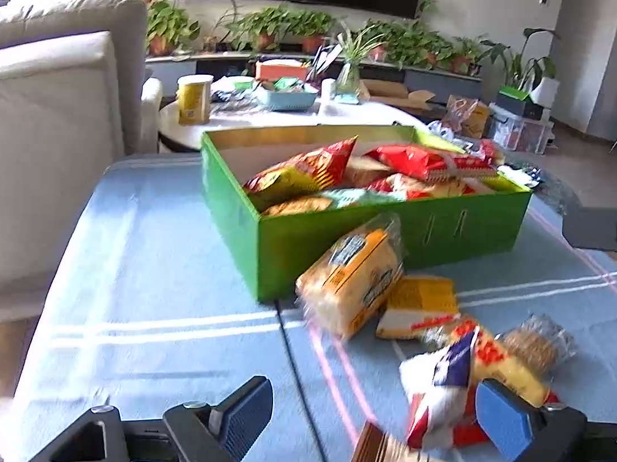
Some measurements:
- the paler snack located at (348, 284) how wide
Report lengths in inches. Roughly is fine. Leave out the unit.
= 2
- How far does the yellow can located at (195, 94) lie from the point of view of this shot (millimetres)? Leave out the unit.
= 873
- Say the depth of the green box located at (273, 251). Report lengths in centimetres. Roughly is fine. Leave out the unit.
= 28
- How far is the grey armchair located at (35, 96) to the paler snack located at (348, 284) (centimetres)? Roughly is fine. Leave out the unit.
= 48
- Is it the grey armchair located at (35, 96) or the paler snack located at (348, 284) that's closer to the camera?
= paler snack
